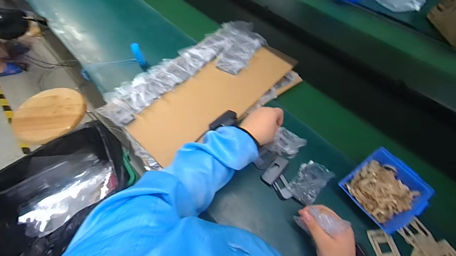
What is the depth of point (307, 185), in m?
0.47
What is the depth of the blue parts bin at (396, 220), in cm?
44.5
